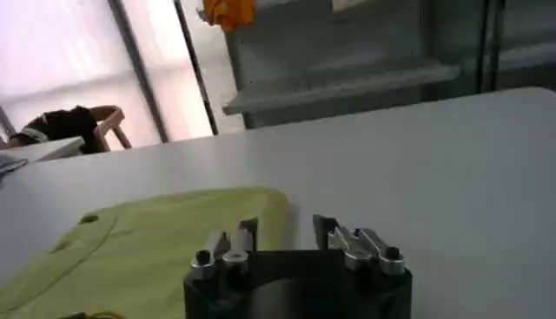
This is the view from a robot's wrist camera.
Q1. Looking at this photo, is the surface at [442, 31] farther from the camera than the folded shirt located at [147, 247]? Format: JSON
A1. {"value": true}

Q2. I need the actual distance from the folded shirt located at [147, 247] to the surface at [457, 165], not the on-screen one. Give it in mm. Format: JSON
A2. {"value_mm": 371}

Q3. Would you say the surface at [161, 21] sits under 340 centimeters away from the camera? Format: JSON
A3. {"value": true}

